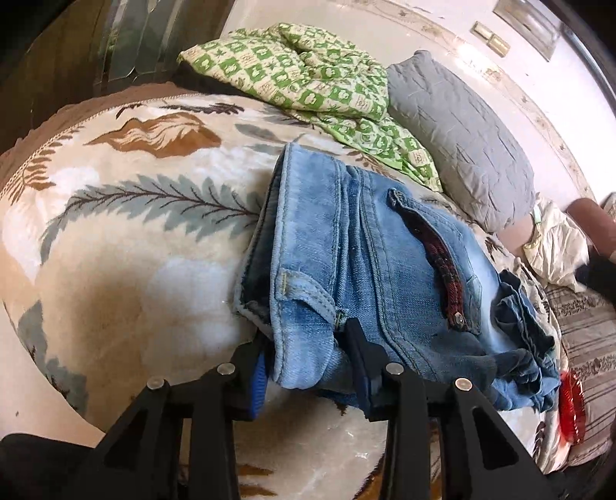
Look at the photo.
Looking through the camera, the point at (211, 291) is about 12.0 cm away.
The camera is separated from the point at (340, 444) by 9.6 cm.
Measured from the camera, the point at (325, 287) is 10.8 cm away.
